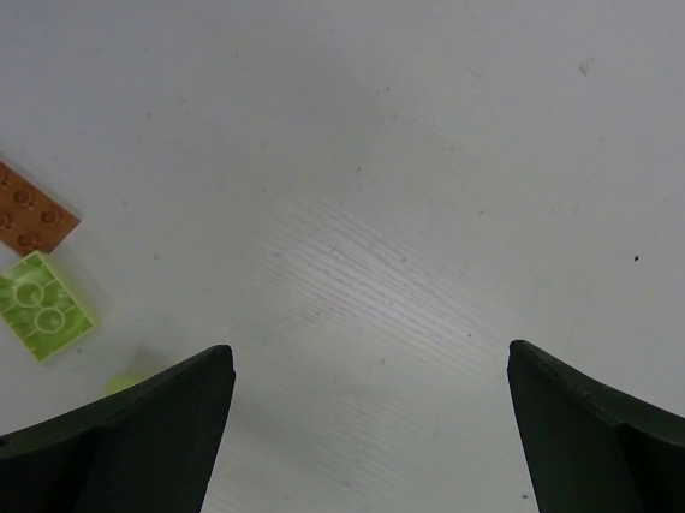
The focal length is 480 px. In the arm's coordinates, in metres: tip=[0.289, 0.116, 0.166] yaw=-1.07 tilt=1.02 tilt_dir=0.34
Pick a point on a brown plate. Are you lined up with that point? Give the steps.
Brown plate: pixel (30, 210)
Where the gripper would land if it went straight down: (317, 353)
Gap right in the image: about -0.152 m
Gap up in the image: about 0.074 m
Image right, in the arm's axes = (cos(yaw), sin(yaw)) = (cos(-1.07), sin(-1.07)) = (0.480, -0.877)
Image up, in the arm's axes = (-sin(yaw), cos(yaw)) = (0.877, 0.480)
Move = gap right * image right + gap up * image up = -0.152 * (0.480, -0.877) + 0.074 * (0.877, 0.480) = (-0.008, 0.169) m
Goal = tip + move = (0.289, 0.116) + (-0.008, 0.169) = (0.281, 0.285) m
Distance to move = sqrt((-0.008)^2 + 0.169^2) = 0.169 m
Lined up (within 0.02 m)? 0.169 >= 0.02, so no
